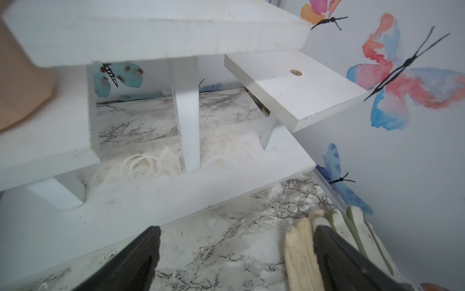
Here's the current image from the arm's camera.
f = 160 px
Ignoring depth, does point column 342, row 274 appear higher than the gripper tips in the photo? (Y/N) N.
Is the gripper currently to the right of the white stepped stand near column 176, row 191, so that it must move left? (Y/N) Y.
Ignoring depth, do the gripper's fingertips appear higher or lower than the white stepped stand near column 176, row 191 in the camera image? Lower.
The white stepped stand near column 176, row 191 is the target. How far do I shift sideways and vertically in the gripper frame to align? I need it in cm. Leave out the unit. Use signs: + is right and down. [-8.8, 8.3]
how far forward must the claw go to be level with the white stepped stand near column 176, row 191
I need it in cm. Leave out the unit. 13.0
